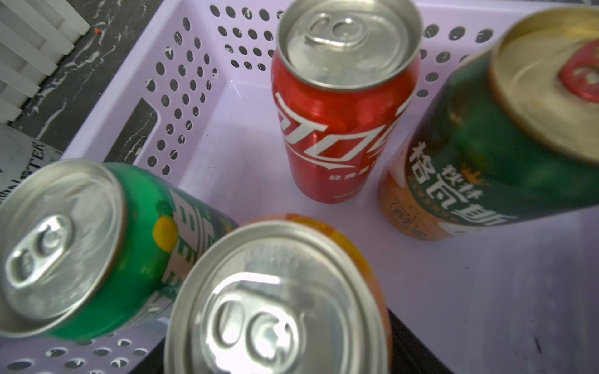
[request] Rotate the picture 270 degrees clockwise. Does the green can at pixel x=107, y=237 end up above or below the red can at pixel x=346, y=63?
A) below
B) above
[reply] A)
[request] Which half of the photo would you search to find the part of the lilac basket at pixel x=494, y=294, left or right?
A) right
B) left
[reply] A)
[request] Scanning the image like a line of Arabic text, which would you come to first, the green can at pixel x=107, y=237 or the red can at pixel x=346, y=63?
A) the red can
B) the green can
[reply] A)
